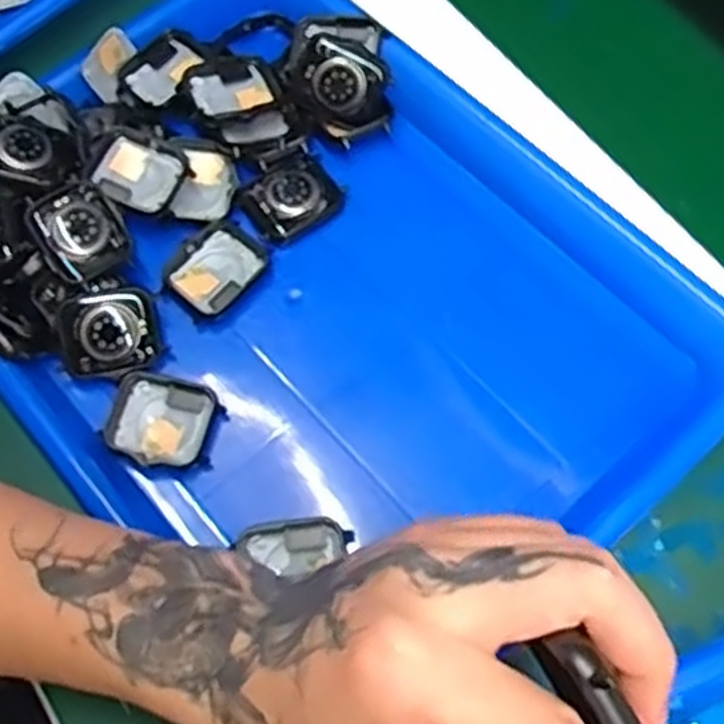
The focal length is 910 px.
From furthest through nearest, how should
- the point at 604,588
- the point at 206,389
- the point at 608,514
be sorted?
the point at 206,389 > the point at 608,514 > the point at 604,588

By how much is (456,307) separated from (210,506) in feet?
0.45

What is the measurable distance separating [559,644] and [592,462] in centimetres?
16.4

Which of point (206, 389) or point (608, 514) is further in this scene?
point (206, 389)

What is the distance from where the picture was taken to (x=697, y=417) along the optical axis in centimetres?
37.2

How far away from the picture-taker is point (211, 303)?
40.9 centimetres

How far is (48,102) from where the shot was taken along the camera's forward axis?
410 millimetres

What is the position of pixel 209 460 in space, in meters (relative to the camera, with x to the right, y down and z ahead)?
(-0.065, 0.041, 0.384)

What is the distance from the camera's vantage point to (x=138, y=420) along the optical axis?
0.38 m

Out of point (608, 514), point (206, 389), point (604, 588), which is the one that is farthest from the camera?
point (206, 389)

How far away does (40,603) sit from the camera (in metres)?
0.29

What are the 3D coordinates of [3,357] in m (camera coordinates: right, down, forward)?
(-0.150, -0.002, 0.374)

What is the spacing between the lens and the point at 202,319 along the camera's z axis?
1.332 ft

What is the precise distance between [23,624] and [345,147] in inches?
10.08

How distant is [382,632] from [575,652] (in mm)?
46

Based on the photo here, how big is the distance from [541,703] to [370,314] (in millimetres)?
216

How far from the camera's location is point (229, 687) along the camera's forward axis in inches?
10.52

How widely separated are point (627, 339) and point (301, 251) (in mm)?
149

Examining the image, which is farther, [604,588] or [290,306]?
[290,306]

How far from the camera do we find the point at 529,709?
0.23 m

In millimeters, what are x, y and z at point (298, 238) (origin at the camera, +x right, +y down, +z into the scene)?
(-30, -58, 420)

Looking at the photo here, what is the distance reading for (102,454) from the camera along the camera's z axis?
1.261 feet

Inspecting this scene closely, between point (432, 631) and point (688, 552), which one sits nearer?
point (432, 631)
